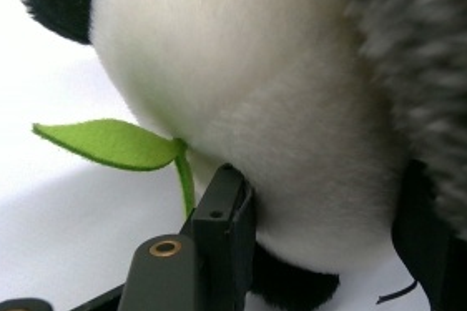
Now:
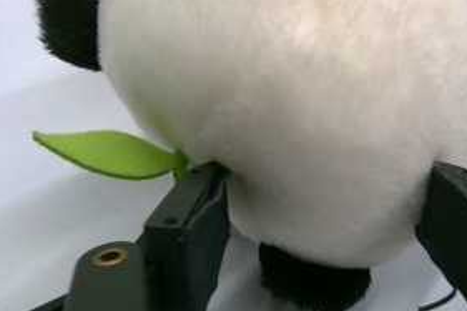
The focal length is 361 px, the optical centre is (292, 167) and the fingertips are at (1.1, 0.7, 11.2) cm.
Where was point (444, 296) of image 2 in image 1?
[405, 287]
